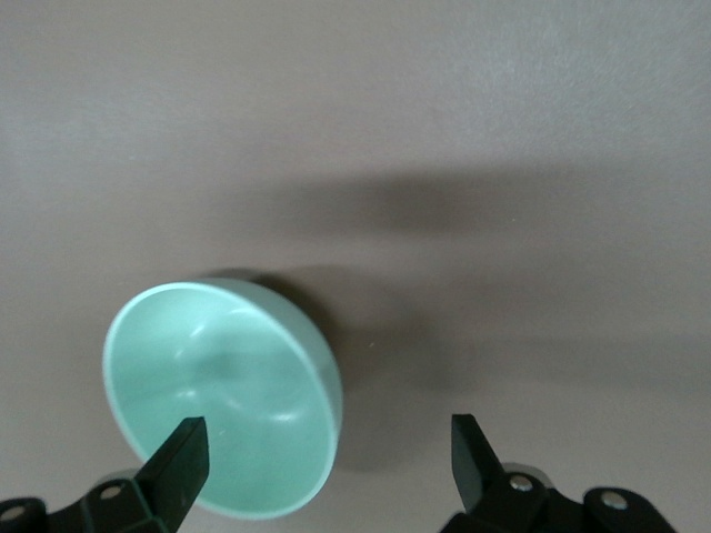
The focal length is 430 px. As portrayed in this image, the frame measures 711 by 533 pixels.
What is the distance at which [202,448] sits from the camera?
0.15 meters

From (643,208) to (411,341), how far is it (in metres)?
0.12

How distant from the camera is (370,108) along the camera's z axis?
0.20 metres

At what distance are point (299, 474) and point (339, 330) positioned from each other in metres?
0.08

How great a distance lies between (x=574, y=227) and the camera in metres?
0.19

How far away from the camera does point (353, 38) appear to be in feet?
0.65

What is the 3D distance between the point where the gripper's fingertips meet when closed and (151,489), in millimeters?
67

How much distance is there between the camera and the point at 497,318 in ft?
0.70

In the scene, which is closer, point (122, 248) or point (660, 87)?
point (660, 87)

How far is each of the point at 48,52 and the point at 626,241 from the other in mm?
326

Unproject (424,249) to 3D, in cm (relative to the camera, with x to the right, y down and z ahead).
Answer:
(3.3, -0.9, 21.5)

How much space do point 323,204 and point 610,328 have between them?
15.1 centimetres

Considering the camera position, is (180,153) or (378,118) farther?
(180,153)

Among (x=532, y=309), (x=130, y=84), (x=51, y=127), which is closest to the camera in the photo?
(x=532, y=309)

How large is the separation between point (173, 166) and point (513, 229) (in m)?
0.19

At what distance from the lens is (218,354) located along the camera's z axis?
266 mm

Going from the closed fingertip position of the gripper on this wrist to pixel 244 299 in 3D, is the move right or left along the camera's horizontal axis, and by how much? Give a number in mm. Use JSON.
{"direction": "left", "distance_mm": 41}

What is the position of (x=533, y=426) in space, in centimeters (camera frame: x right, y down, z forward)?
(9.2, 8.3, 22.4)

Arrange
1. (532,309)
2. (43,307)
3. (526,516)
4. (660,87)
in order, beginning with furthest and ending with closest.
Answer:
(43,307), (532,309), (660,87), (526,516)

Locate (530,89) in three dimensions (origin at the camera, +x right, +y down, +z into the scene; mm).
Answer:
(73, -76, 181)

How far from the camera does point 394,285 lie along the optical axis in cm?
22.5

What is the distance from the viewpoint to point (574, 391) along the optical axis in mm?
212

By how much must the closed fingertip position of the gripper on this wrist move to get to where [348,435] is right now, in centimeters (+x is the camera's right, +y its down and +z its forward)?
(0.5, 4.3, 10.0)

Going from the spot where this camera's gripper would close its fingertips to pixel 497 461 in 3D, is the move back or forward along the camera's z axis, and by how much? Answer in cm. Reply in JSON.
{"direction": "back", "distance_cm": 4.7}

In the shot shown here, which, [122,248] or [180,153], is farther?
[122,248]

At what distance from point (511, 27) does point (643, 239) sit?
106 millimetres

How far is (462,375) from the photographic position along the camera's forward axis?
0.23 meters
